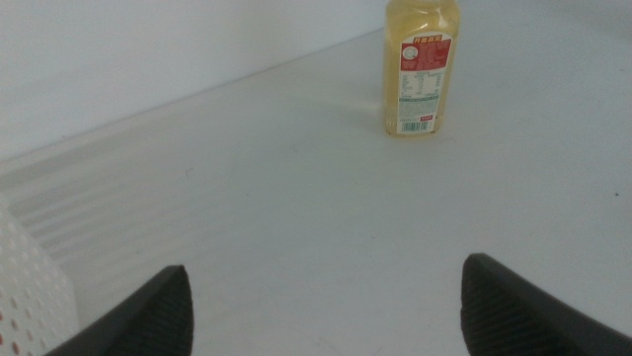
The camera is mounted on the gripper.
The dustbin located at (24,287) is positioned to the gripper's left.
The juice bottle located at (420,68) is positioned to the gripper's right.
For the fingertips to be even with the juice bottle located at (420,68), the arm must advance 292 mm.
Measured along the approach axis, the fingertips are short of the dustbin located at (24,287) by 155 mm.
